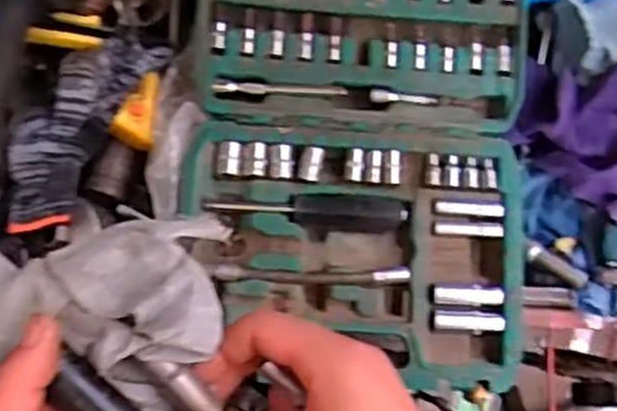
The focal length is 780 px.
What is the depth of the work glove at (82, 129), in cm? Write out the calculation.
Endpoints: (130, 32), (7, 232)
Real size ≈ 17.5 cm
Size in pixels = √((130 - 7)² + (232 - 32)²) = 235 px
Depth = focal length · real size / size in pixels = 780 · 17.5 / 235 = 58.1 cm
